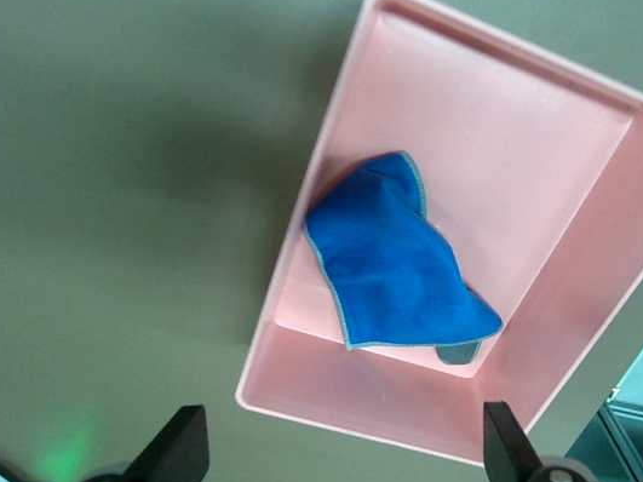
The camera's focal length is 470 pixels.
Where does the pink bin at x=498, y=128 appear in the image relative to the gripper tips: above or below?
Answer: above
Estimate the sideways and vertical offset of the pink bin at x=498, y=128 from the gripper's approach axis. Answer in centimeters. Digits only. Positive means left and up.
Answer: -10.9, 12.3
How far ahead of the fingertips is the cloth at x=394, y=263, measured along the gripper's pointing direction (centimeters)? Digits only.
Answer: 23.6
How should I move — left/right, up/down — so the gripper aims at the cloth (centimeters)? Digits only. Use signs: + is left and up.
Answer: -2.6, 1.2
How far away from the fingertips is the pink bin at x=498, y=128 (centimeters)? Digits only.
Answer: 27.8
